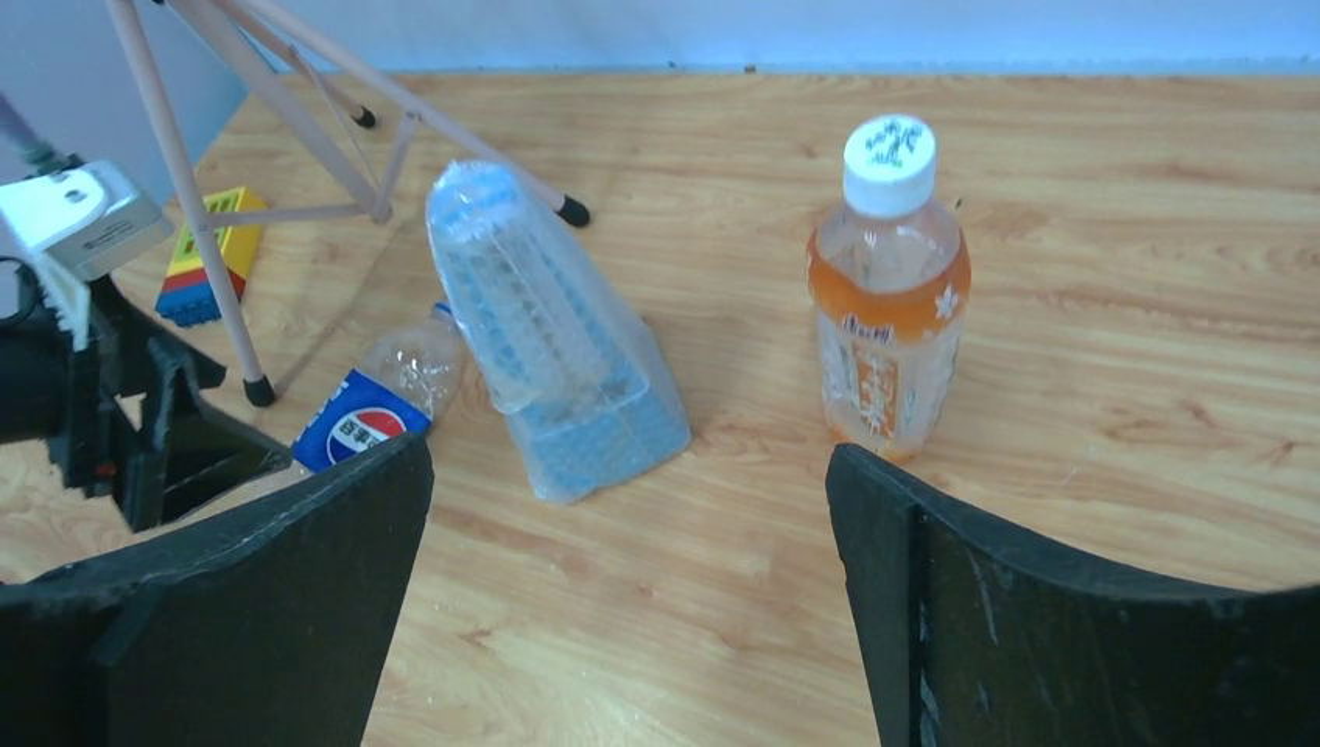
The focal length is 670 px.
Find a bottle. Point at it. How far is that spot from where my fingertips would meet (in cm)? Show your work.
Where the fingertips would meet: at (626, 450), depth: about 14.9 cm
Bottle: at (886, 248), depth: about 24.4 cm
Forward = object depth - fingertip depth = 24.4 - 14.9 = 9.5 cm
Right of the fingertips: about 9.1 cm
Down from the fingertips: about -6.2 cm
Distance = sqrt(forward^2 + right^2 + down^2) = sqrt(9.5^2 + 9.1^2 + (-6.2)^2) = 14.5 cm
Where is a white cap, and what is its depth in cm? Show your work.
Location: (891, 143)
Opposite edges: (890, 114), (890, 217)
Apparent span = 217 - 114 = 103 px
Real span: about 3.4 cm
Distance from the camera = focal length * real span / apparent span = 670 * 3.4 / 103 = 22.1 cm
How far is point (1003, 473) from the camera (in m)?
0.374
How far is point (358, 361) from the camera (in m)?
0.552
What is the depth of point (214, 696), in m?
0.078
